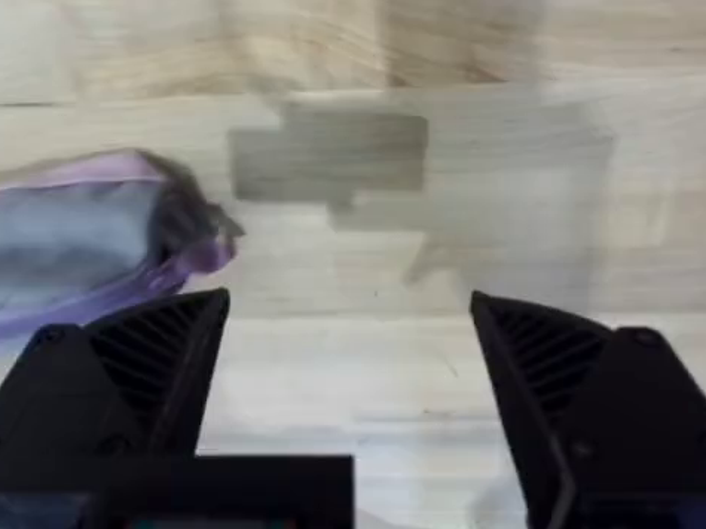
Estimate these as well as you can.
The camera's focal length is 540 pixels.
Operator: Which of point (570, 167) or point (421, 290) is the shorter distance from the camera?
Robot: Point (570, 167).
Operator: Which of point (23, 18) or point (58, 189) is the shorter distance from the camera?
Robot: Point (23, 18).
Operator: Is point (679, 173) more than 0.1 m from where the picture was taken?
Robot: Yes.
Operator: I want to know how far point (674, 251) is from the camera. I need it in m.
Robot: 0.299 m.
Operator: Say how far point (391, 211) is from point (679, 173). I need it in m.
Robot: 0.146 m.
Operator: Let me know whether point (391, 211) is farther from the camera than 0.5 m.
Robot: No.
